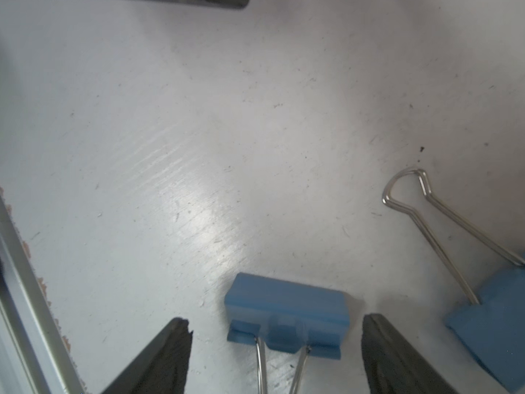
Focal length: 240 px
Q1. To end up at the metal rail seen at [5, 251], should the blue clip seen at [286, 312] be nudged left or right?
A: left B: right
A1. A

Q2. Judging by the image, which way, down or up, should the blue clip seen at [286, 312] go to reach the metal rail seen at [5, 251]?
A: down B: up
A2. B

